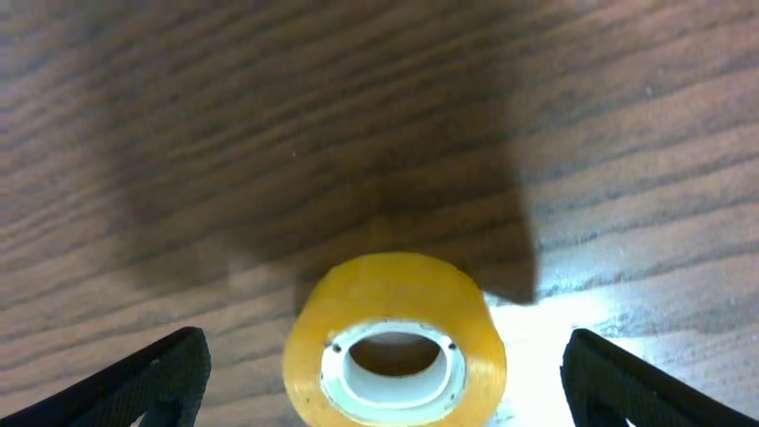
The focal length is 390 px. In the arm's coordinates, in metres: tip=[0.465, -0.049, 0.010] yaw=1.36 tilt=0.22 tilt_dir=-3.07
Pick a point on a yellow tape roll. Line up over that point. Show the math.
Yellow tape roll: pixel (394, 355)
Going straight down, the gripper lands at: (379, 348)
Offset right in the image ≈ 0.004 m
Offset up in the image ≈ -0.013 m
Image right, in the arm's axes = (cos(yaw), sin(yaw)) = (cos(1.36), sin(1.36)) = (0.209, 0.978)
Image up, in the arm's axes = (-sin(yaw), cos(yaw)) = (-0.978, 0.209)
Move = offset right × image right + offset up × image up = 0.004 × (0.209, 0.978) + (-0.013) × (-0.978, 0.209) = (0.014, 0.001) m
New position = tip + move = (0.465, -0.049) + (0.014, 0.001) = (0.479, -0.048) m
Length of the move = √(0.014² + 0.001²) = 0.014 m
Lined up before the move (within 0.02 m)? 0.014 < 0.02, so yes
